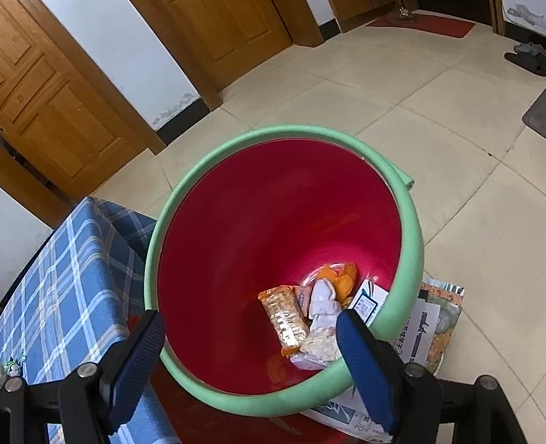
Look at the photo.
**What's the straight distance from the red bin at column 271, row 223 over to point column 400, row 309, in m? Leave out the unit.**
0.240

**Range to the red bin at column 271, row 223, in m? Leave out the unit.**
0.359

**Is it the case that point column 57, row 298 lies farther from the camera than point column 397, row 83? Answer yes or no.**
No

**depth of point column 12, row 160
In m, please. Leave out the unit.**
1.265

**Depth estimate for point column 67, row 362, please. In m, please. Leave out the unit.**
0.185

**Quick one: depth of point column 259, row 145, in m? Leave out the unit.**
0.273

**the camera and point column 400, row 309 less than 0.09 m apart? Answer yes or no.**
No

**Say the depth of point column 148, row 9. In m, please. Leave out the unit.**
1.119

